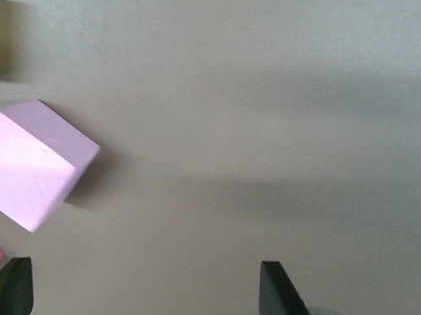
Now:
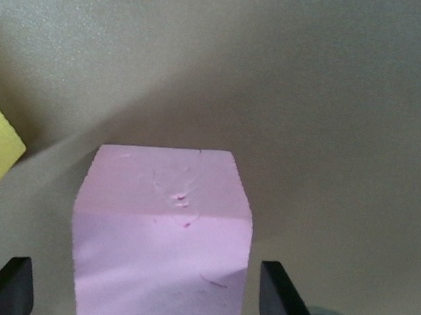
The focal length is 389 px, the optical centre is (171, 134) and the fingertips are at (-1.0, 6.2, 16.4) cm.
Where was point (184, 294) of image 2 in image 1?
[22, 186]
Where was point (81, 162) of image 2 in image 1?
[19, 101]
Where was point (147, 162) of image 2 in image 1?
[51, 120]
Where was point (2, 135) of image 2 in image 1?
out of view
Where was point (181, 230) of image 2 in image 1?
[41, 151]
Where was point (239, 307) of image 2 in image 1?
[44, 211]
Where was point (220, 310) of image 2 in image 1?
[34, 208]
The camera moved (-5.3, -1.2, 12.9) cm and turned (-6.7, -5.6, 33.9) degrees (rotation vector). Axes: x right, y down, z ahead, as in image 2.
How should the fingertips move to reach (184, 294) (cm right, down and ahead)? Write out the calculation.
In image 1: (22, 186)
Lens distortion: small
Corrected for the turn = (22, 186) rotated by (6.7, 5.6, -33.9) degrees = (103, 202)
Shift in y = 202 - 294 = -92 px
Pixels from centre = 202 - 134 = 68 px
Depth = (focal length · move down - pixels from centre · move ahead) / shift = (389 · (-1.2) - 68 · 12.9) / (-92) = (-466.8 - 877.2) / (-92) = -1344 / (-92) = 14.6 cm
Right of the camera = (x - centre x) · depth / focal length = (184 - 171) · 14.6 / 389 = 0.5 cm
Down from the camera = (y - centre y) · depth / focal length = (294 - 134) · 14.6 / 389 = 6.0 cm
From the fingertips = (right, down, depth) - fingertips = (0.5, 6.0, 14.6) - (-1.0, 6.2, 16.4) = (1.5, -0.2, -1.8) cm
Between the fingers? yes
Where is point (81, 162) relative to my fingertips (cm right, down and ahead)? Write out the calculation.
In image 1: (19, 101)
Lens distortion: small
Corrected for the turn = (19, 101) rotated by (6.7, 5.6, -33.9) degrees = (53, 137)
Shift in x = 53 - 81 = -28 px
Pixels from centre = 53 - 171 = -118 px
Depth = (focal length · move right - pixels from centre · move ahead) / shift = (389 · (-5.3) - (-118) · 12.9) / (-28) = (-2061.7 - (-1522.2)) / (-28) = -539.5 / (-28) = 19.3 cm
Right of the camera = (x - centre x) · depth / focal length = (81 - 171) · 19.3 / 389 = -4.5 cm
Down from the camera = (y - centre y) · depth / focal length = (162 - 134) · 19.3 / 389 = 1.4 cm
From the fingertips = (right, down, depth) - fingertips = (-4.5, 1.4, 19.3) - (-1.0, 6.2, 16.4) = (-3.5, -4.8, 2.9) cm
Between the fingers? no
